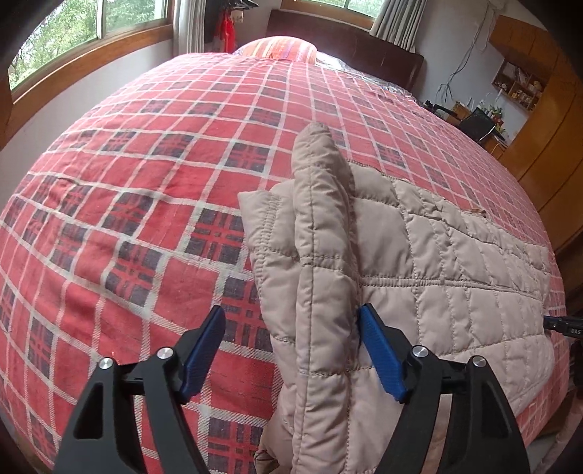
Of the point at <236, 330> and the point at <182, 227>, the one with the larger depth is the point at <182, 227>.
From the lens, the point at <190, 412> is about 10.2 centimeters away.
Measured from the camera, the point at <461, 141> is 47.2 centimeters away.
The point at <353, 73> sits 170.2 centimeters from the camera.
